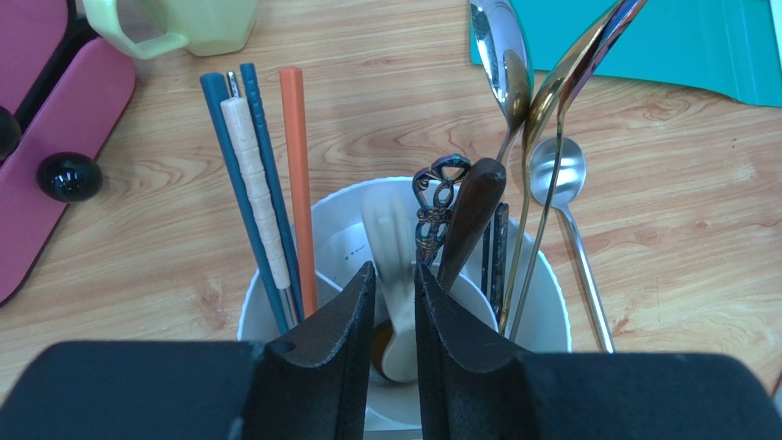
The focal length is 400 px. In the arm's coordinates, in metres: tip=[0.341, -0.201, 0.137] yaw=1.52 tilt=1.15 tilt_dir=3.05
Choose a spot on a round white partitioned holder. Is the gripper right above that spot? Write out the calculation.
Round white partitioned holder: pixel (548, 298)
Going straight down, the gripper lands at: (394, 274)
Gap right in the image ~ 0.077 m
Gap up in the image ~ -0.004 m
Image right, in the arm's axes = (cos(yaw), sin(yaw)) = (cos(1.52), sin(1.52)) = (0.051, 0.999)
Image up, in the arm's axes = (-sin(yaw), cos(yaw)) = (-0.999, 0.051)
Move = gap right * image right + gap up * image up = 0.077 * (0.051, 0.999) + (-0.004) * (-0.999, 0.051) = (0.008, 0.077) m
Goal = tip + move = (0.341, -0.201) + (0.008, 0.077) = (0.349, -0.124) m
Distance to move = sqrt(0.008**2 + 0.077**2) = 0.077 m
Lined up (within 0.02 m)? 0.077 >= 0.02, so no
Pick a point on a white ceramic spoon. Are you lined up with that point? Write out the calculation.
White ceramic spoon: pixel (387, 240)
Going straight down, the gripper lands at: (394, 274)
Gap right in the image ~ -0.004 m
Gap up in the image ~ 0.012 m
Image right, in the arm's axes = (cos(yaw), sin(yaw)) = (cos(1.52), sin(1.52)) = (0.051, 0.999)
Image up, in the arm's axes = (-sin(yaw), cos(yaw)) = (-0.999, 0.051)
Move = gap right * image right + gap up * image up = -0.004 * (0.051, 0.999) + 0.012 * (-0.999, 0.051) = (-0.012, -0.003) m
Goal = tip + move = (0.341, -0.201) + (-0.012, -0.003) = (0.329, -0.204) m
Distance to move = sqrt((-0.012)**2 + (-0.003)**2) = 0.012 m
Lined up (within 0.02 m)? 0.012 < 0.02, so yes
